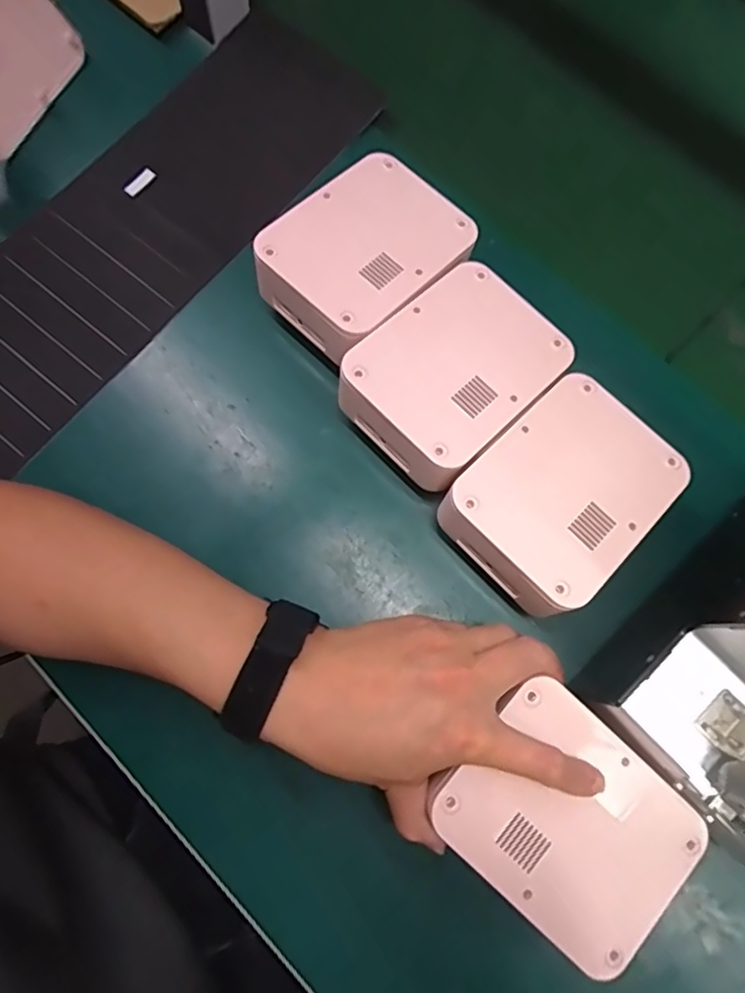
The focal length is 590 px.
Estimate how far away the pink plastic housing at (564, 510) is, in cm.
36.6
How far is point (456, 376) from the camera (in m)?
0.353
